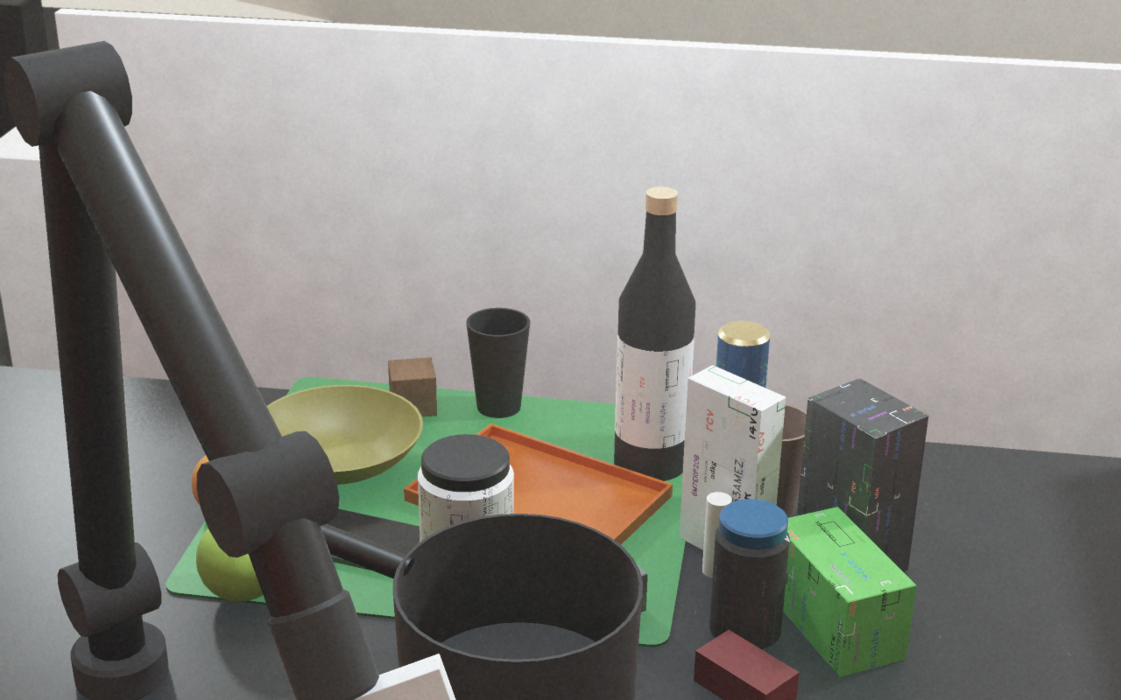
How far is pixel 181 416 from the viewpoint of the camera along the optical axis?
1.749 m

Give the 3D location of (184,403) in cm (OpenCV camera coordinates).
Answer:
(-22.8, 3.3, 97.3)

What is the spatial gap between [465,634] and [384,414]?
1.203 feet

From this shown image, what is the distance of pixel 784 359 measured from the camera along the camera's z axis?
6.708 ft

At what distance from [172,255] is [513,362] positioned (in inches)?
29.16

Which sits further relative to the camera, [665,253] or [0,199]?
[0,199]

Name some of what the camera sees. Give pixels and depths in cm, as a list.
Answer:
- box (864, 463): 141.8 cm
- pot (514, 606): 141.4 cm

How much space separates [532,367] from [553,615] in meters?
0.723

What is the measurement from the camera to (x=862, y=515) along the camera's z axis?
4.725 ft

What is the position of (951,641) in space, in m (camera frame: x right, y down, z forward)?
(0.344, 0.257, 1.415)

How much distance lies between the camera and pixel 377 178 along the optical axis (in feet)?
6.597

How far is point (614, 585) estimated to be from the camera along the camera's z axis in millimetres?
1353

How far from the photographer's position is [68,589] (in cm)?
129.7

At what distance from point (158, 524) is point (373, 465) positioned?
8.46 inches

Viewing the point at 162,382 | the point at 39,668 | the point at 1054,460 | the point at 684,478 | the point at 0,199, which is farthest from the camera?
the point at 0,199

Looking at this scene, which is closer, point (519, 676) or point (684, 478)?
point (519, 676)

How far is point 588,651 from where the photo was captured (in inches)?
47.83

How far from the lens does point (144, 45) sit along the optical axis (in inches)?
77.75
